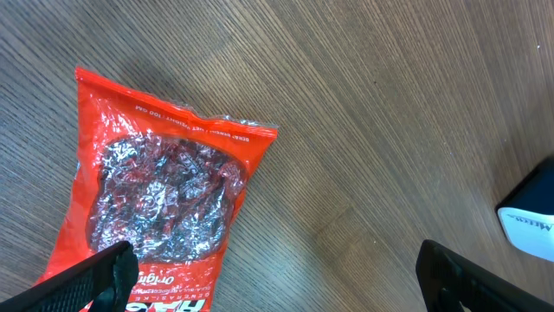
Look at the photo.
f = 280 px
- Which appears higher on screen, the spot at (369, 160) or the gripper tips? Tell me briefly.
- In the 2D image, the spot at (369, 160) appears higher than the gripper tips.
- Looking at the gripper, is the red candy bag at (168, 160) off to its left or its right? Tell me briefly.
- Easy: left.
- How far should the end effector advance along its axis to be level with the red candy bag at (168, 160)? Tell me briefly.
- I'd say 63mm.
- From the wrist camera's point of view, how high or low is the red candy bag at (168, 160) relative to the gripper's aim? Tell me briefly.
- Roughly 4mm up.
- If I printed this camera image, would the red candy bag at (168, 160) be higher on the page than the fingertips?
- Yes.
